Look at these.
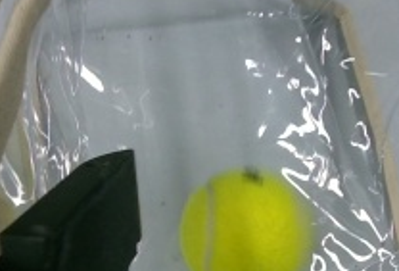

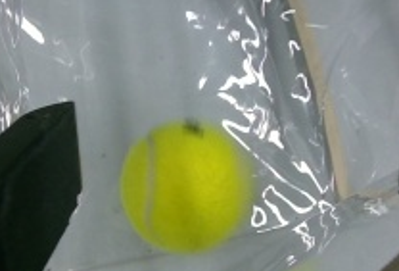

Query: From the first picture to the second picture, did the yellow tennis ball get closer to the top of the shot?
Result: yes
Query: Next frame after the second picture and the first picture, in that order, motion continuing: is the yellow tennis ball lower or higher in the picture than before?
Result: lower
